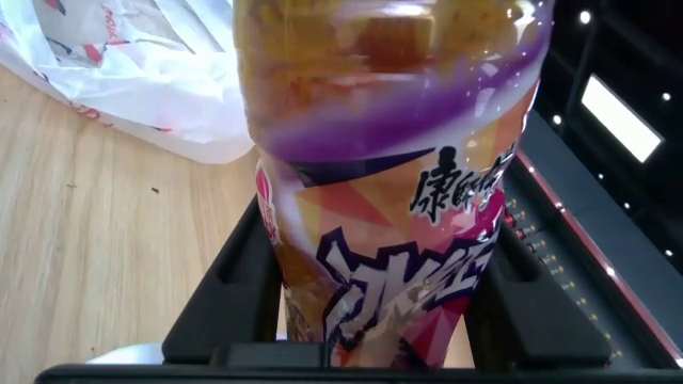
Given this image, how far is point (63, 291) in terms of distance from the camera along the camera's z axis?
171 mm

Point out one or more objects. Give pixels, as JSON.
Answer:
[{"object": "bag", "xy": [117, 75]}, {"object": "bottle", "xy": [395, 159]}]

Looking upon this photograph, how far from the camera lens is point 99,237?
20.3 cm

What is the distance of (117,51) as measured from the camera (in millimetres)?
249

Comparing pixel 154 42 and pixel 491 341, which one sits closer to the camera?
pixel 491 341

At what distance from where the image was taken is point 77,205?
199 mm

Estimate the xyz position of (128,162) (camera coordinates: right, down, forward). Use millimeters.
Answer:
(-156, -22, 250)

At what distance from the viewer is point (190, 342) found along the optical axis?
0.07m

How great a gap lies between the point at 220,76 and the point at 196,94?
58 mm

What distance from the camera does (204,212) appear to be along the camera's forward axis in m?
0.31

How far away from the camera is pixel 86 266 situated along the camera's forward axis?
0.19 meters

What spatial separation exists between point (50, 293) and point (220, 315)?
0.15 meters

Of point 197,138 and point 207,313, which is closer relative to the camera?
point 207,313

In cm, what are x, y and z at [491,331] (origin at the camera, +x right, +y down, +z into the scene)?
(3.5, 3.2, 7.8)

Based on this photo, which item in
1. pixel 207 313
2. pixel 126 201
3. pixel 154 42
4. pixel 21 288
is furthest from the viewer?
pixel 154 42

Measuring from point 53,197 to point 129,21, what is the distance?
7.28 inches

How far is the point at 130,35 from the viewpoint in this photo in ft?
0.91

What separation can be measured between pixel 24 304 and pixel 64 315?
1.8cm
